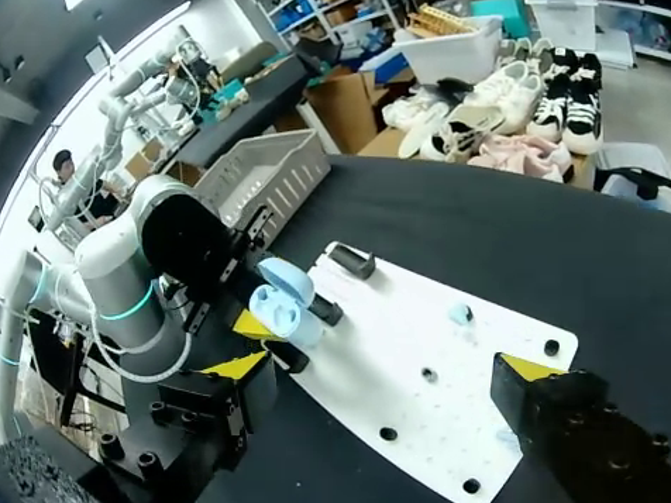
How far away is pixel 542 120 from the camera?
0.566 meters

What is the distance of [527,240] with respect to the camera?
24.5 cm

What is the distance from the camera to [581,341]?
0.167m

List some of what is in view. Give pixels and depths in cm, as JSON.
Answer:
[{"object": "white board", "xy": [392, 333], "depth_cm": 26.3}, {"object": "earbud case", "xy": [281, 303], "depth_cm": 18.3}]

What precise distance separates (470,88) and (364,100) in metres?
0.830

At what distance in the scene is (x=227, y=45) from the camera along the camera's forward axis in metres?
3.700

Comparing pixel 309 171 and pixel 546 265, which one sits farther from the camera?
pixel 309 171

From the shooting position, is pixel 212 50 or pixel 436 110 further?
pixel 212 50

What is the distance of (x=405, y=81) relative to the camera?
5.704 ft

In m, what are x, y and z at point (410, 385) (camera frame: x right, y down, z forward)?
(0.059, 0.112, 0.224)

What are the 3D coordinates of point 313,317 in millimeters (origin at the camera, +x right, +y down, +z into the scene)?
(-14, 42, 186)

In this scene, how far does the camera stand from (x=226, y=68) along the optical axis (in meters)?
2.974

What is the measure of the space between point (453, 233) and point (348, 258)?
116mm

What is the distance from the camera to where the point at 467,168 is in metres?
0.347

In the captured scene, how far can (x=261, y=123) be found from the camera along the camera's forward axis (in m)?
1.284

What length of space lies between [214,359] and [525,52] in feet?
4.229

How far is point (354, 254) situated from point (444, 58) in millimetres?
1005

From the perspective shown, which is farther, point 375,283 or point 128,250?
point 128,250
